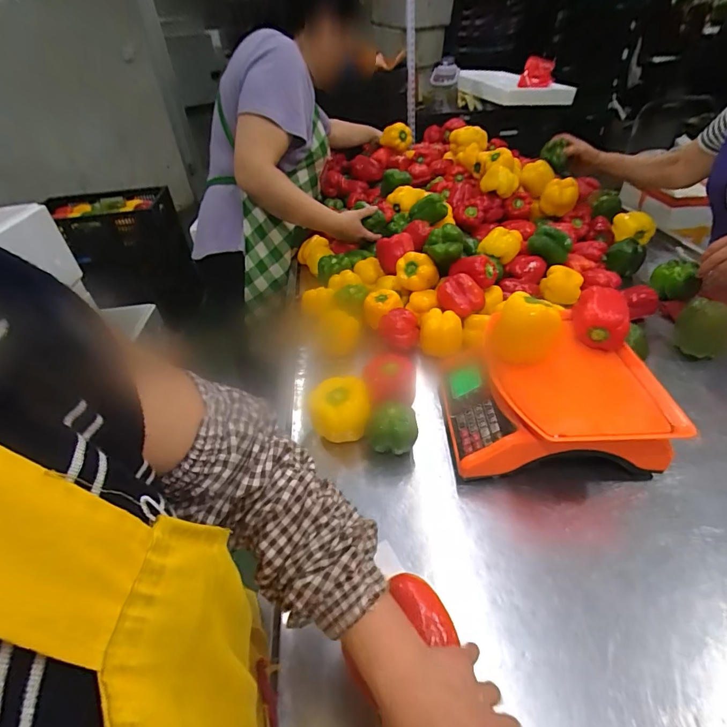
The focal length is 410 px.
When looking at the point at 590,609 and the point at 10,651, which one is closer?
the point at 10,651

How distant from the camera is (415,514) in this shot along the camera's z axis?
570mm

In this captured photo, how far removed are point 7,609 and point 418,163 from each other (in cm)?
178.3

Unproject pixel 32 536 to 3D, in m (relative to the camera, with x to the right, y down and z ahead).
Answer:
(-0.122, 0.064, 0.152)

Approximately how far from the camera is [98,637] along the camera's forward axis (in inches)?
6.31

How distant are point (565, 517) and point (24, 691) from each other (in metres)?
0.586

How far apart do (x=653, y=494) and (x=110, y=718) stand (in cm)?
66.7

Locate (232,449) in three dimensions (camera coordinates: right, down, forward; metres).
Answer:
(-0.095, 0.062, 0.299)

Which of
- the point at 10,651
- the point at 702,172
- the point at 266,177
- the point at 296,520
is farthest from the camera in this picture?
the point at 702,172

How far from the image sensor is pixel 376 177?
5.808 feet

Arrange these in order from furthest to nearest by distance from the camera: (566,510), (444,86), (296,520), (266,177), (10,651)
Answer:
(444,86), (266,177), (566,510), (296,520), (10,651)

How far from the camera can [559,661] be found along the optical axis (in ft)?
1.440

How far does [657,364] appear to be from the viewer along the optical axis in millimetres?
825

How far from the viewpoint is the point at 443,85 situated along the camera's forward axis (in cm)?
237.1

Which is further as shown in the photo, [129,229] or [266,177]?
[129,229]

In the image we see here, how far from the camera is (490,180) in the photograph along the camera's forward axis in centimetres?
120.6

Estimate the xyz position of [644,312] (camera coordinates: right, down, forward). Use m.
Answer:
(0.609, -0.111, 0.891)

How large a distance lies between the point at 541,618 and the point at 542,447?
20.2 cm

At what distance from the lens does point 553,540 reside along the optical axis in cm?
54.1

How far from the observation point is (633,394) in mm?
560

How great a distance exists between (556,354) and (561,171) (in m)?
1.045

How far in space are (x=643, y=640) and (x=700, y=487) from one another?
10.47 inches

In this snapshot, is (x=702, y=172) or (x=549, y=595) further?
(x=702, y=172)
